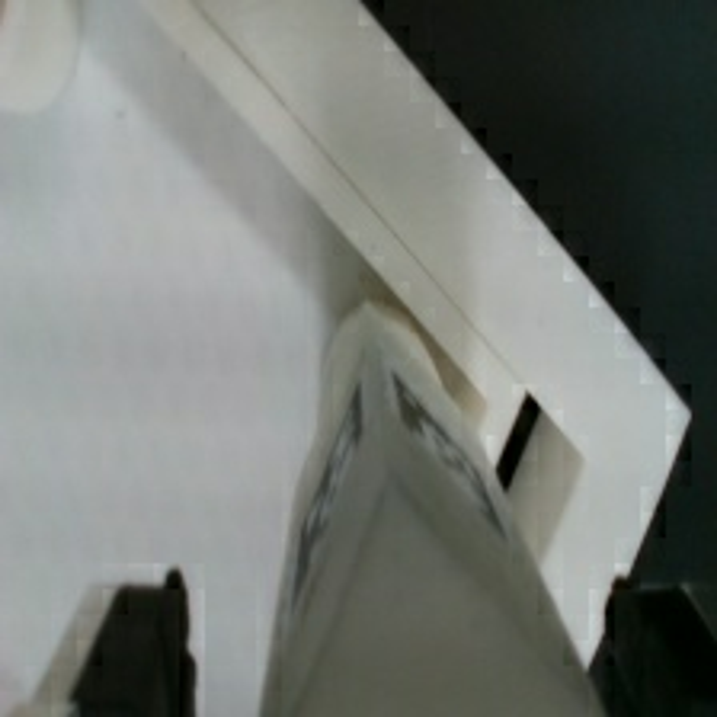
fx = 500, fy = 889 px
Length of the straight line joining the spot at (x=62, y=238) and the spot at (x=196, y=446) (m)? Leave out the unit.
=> 0.049
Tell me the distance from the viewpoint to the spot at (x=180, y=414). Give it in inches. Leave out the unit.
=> 5.8
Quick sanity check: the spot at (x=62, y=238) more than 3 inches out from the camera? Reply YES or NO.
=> YES.
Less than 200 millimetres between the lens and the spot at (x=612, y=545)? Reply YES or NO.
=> YES.
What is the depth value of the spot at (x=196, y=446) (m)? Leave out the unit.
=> 0.149
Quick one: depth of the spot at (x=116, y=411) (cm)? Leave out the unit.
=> 14.7
